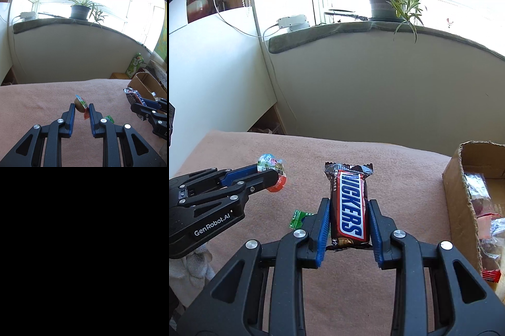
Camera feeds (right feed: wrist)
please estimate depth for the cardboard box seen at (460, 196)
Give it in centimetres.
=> Around 11.2 centimetres
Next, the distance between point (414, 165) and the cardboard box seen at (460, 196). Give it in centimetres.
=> Around 9.0 centimetres
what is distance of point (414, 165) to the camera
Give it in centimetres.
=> Around 19.7 centimetres
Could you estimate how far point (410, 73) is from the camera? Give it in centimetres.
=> Around 41.8 centimetres
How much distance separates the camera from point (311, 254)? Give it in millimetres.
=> Around 70 millimetres
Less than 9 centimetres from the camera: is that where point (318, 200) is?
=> Nope
